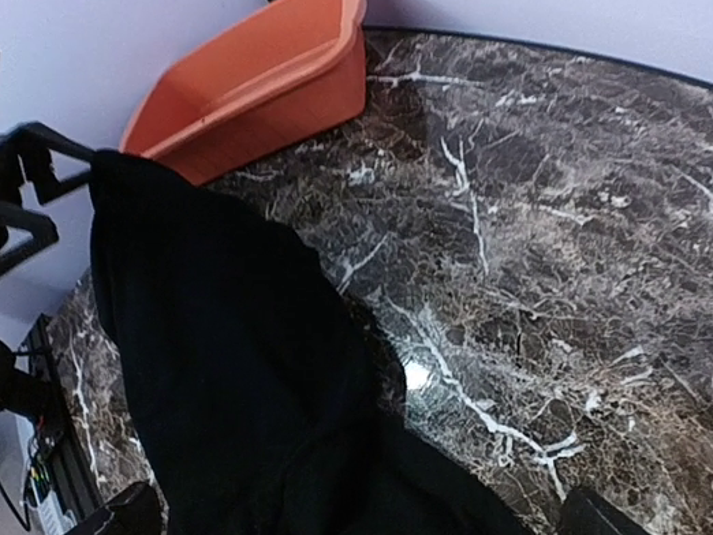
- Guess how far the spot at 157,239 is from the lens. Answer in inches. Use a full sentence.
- The spot at 157,239 has a depth from the camera of 12.9 in.
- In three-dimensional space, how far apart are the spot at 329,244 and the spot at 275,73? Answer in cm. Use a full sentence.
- The direct distance between the spot at 329,244 and the spot at 275,73 works out to 39.4 cm.
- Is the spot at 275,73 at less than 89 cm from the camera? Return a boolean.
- true
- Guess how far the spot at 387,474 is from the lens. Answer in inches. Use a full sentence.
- The estimated depth of the spot at 387,474 from the camera is 12.0 in.
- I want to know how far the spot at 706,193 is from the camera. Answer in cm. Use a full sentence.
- Along the camera's viewing axis, the spot at 706,193 is 29.8 cm out.
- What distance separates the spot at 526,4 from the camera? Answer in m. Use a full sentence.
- The z-distance from the camera to the spot at 526,4 is 0.464 m.
